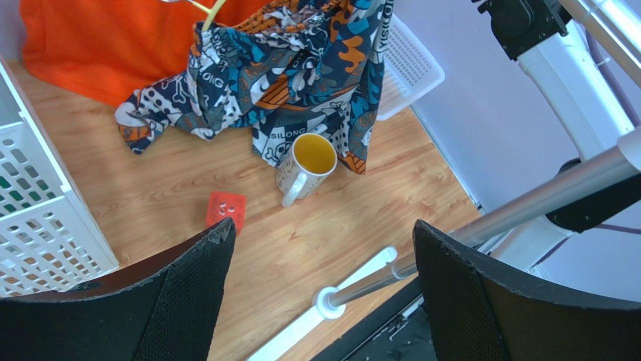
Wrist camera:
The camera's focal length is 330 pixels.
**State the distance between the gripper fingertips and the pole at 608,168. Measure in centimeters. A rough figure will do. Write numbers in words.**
eighteen centimetres

